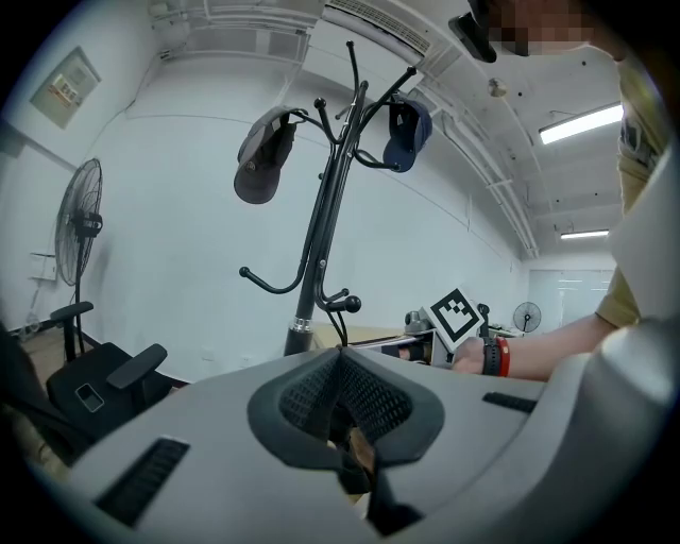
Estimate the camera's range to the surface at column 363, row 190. 51.7 in
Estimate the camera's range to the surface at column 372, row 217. 52.9 in
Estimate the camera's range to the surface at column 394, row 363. 3.2 in
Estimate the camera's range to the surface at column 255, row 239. 39.2 in
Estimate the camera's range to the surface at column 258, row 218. 39.4 in
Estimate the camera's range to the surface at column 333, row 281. 47.8 in
